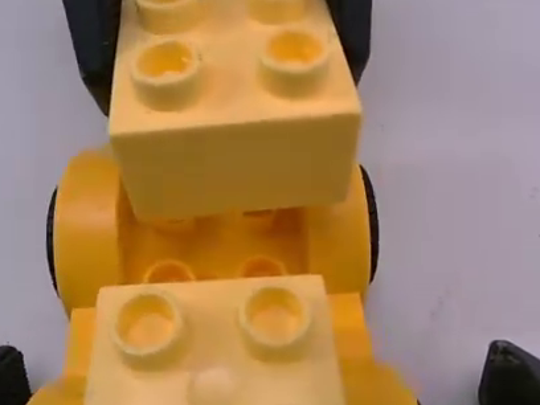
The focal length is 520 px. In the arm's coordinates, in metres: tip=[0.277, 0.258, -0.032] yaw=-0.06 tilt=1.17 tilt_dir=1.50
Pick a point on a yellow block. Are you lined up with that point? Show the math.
Yellow block: at (230, 160)
Spot straight below the gripper: (252, 373)
Offset right in the image: about -0.004 m
Offset up in the image: about 0.012 m
Image right, in the arm's axes = (cos(yaw), sin(yaw)) = (cos(-0.06), sin(-0.06)) = (0.998, -0.060)
Image up, in the arm's axes = (-sin(yaw), cos(yaw)) = (0.060, 0.998)
Move = offset right * image right + offset up * image up = -0.004 * (0.998, -0.060) + 0.012 * (0.060, 0.998) = (-0.003, 0.012) m
New position = tip + move = (0.277, 0.258) + (-0.003, 0.012) = (0.274, 0.270) m
Distance to move = sqrt((-0.003)^2 + 0.012^2) = 0.012 m
Lined up (within 0.02 m)? 0.012 < 0.02, so yes
